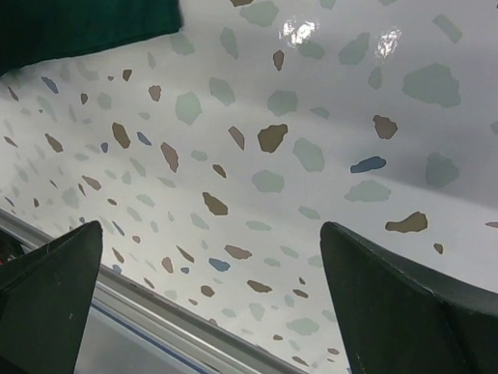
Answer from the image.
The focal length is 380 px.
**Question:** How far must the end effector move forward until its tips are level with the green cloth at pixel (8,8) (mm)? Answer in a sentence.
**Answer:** The forward distance from the fingertips along the approach axis to the green cloth at pixel (8,8) is 140 mm.

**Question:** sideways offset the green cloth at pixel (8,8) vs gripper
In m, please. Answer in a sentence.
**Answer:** I need to move sideways to line up with the green cloth at pixel (8,8), and the move is 0.121 m to the left.

